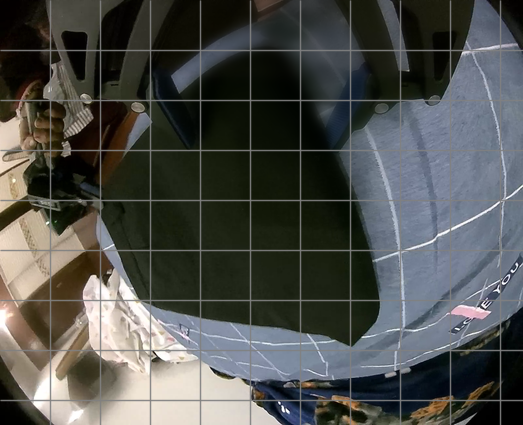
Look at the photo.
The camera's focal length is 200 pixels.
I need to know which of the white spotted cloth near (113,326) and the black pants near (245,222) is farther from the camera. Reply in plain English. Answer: When the white spotted cloth near (113,326) and the black pants near (245,222) are compared by camera distance, the farther is the white spotted cloth.
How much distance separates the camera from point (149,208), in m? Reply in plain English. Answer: Point (149,208) sits 0.193 meters from the camera.
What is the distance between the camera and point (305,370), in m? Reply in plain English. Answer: The distance from the camera to point (305,370) comes out to 0.269 meters.
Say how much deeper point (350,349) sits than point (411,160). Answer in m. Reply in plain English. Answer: Behind point (411,160), at a greater camera distance, sits point (350,349), by 0.096 meters.
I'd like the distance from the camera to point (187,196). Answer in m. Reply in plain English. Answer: The distance between the lens and point (187,196) is 0.164 meters.
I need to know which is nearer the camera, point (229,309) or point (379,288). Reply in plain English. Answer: Measured from the camera, the closer of point (229,309) and point (379,288) is point (379,288).
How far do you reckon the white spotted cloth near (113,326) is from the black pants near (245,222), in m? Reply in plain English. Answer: The direct distance between the white spotted cloth near (113,326) and the black pants near (245,222) works out to 0.985 meters.
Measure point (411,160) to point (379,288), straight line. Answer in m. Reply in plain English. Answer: Going straight from point (411,160) to point (379,288) covers 0.121 meters.
